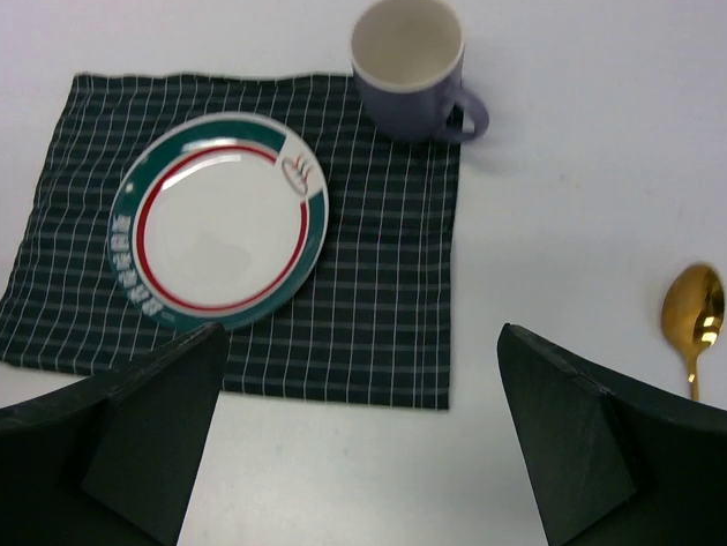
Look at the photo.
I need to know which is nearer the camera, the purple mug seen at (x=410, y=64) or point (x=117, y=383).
point (x=117, y=383)
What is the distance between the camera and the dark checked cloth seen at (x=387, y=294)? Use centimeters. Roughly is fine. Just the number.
37
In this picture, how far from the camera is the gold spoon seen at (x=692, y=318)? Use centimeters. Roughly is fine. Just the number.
32
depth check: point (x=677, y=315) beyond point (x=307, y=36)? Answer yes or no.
no
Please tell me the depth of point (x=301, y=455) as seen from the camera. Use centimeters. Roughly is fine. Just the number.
36
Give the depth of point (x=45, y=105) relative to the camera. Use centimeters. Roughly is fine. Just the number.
47
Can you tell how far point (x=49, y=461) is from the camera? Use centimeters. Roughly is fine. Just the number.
7
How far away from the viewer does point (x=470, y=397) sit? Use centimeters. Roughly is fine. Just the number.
35
